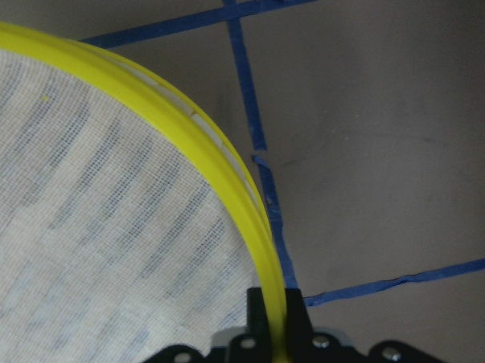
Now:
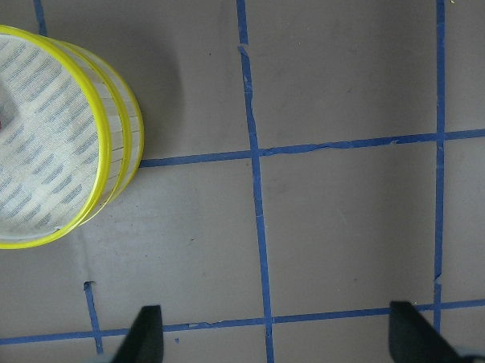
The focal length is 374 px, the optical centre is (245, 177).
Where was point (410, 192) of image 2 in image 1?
out of view
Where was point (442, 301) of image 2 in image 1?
out of view
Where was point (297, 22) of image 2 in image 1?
[339, 107]
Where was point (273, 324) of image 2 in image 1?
out of view
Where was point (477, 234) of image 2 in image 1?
out of view
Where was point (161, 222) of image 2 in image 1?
out of view
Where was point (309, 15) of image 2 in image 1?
[357, 95]
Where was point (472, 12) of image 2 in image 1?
out of view
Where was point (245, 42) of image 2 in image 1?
[263, 147]
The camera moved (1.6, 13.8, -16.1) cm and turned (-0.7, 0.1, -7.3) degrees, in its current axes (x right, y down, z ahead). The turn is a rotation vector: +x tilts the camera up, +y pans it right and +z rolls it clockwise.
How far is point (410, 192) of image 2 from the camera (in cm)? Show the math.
Same point in image 1: out of view, so can't triangulate
Estimated depth ≈ 48.6 cm
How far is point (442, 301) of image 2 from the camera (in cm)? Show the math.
Same point in image 1: out of view, so can't triangulate
Estimated depth ≈ 51.7 cm
